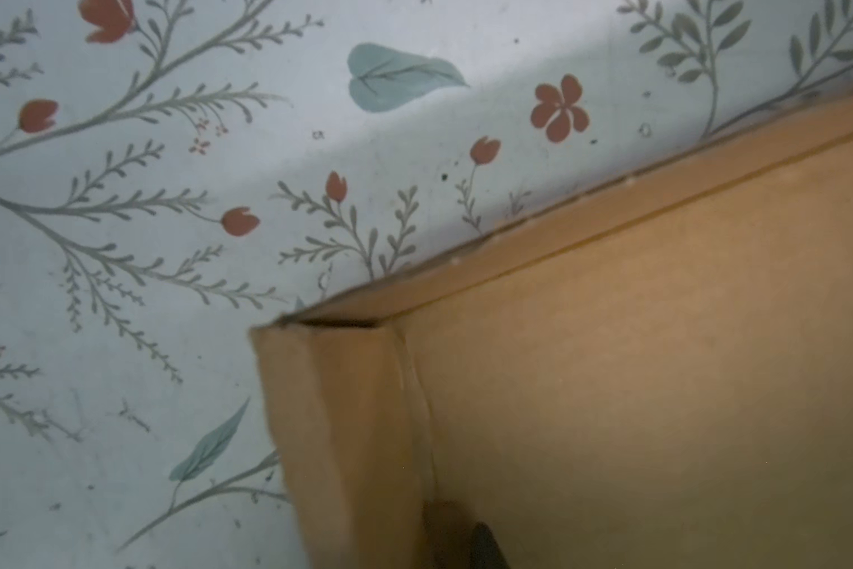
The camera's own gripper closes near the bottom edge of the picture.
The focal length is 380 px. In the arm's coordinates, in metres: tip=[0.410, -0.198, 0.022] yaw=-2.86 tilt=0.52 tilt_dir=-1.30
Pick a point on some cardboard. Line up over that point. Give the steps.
Cardboard: pixel (678, 393)
Where the gripper would land: (427, 545)
Offset right in the picture ≈ 0.065 m
Offset up in the picture ≈ 0.036 m
Picture right, in the arm's axes = (cos(yaw), sin(yaw)) = (cos(-2.86), sin(-2.86)) = (-0.961, -0.278)
Picture up, in the arm's axes = (-sin(yaw), cos(yaw)) = (0.278, -0.961)
Move = offset right × picture right + offset up × picture up = 0.065 × (-0.961, -0.278) + 0.036 × (0.278, -0.961) = (-0.052, -0.053) m
Target = tip + move = (0.410, -0.198) + (-0.052, -0.053) = (0.358, -0.251) m
Length of the move = √((-0.052)² + (-0.053)²) = 0.074 m
Already lined up (within 0.02 m)? 0.074 ≥ 0.02, so no
